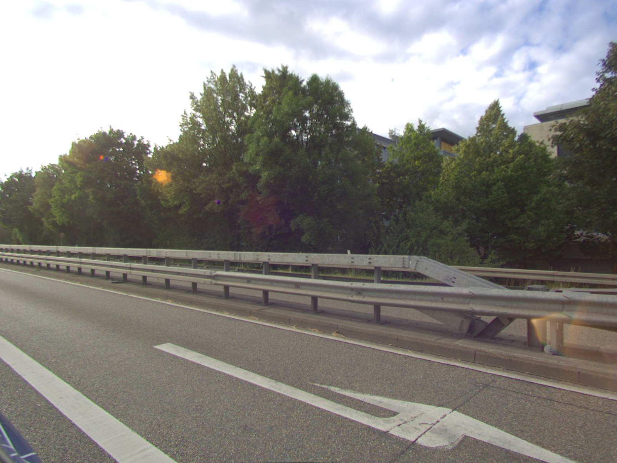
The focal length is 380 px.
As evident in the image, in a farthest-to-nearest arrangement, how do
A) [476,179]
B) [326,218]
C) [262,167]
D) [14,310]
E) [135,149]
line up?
[135,149], [476,179], [326,218], [262,167], [14,310]

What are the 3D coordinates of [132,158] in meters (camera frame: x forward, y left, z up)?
(41.75, 19.27, 7.76)

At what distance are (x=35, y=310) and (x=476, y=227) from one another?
2245 cm

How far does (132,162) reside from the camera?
45544 mm

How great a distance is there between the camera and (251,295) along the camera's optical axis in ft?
34.9

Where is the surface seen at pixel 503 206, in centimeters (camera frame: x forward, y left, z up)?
(2483, -1250, 154)

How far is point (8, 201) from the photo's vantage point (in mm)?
58988

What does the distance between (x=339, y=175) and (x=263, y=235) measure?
622cm

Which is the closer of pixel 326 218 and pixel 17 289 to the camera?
pixel 17 289

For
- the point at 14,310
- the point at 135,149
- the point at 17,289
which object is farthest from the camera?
the point at 135,149

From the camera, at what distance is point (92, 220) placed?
4522 cm

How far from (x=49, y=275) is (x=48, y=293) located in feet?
16.9

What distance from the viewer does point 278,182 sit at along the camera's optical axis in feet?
67.3

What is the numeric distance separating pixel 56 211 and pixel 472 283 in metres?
47.5

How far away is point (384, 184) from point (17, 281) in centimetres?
2552

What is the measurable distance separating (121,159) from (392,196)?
94.1 ft

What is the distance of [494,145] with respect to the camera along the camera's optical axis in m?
25.0

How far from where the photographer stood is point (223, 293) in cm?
964

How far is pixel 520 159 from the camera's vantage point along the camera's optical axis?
22381mm

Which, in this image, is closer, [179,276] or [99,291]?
[179,276]

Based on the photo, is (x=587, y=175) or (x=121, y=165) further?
(x=121, y=165)

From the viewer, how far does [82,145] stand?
40526 millimetres

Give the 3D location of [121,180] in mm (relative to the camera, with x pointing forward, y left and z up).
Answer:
(38736, 18998, 5042)
